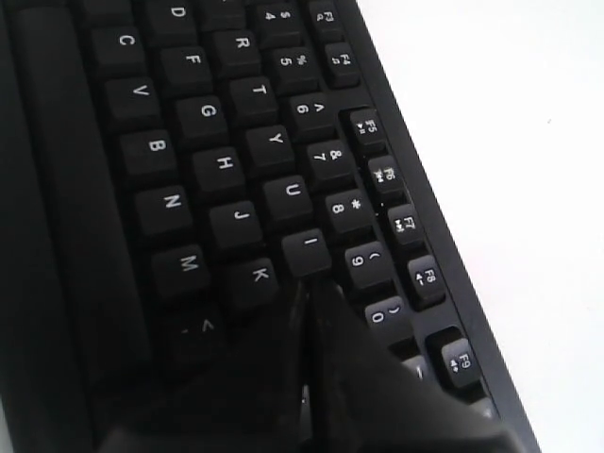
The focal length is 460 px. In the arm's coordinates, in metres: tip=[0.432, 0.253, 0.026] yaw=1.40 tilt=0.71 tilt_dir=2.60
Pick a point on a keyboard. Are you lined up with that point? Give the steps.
Keyboard: at (223, 153)
Going straight down, the gripper lands at: (284, 339)
Offset right in the image ≈ -0.022 m
Offset up in the image ≈ 0.057 m
Image right, in the arm's axes = (cos(yaw), sin(yaw)) = (cos(1.40), sin(1.40)) = (0.170, 0.985)
Image up, in the arm's axes = (-sin(yaw), cos(yaw)) = (-0.985, 0.170)
Move = offset right × image right + offset up × image up = -0.022 × (0.170, 0.985) + 0.057 × (-0.985, 0.170) = (-0.060, -0.012) m
Goal = tip + move = (0.432, 0.253) + (-0.060, -0.012) = (0.372, 0.241) m
Length of the move = √((-0.060)² + (-0.012)²) = 0.061 m
Lined up (within 0.02 m)? 0.061 ≥ 0.02, so no
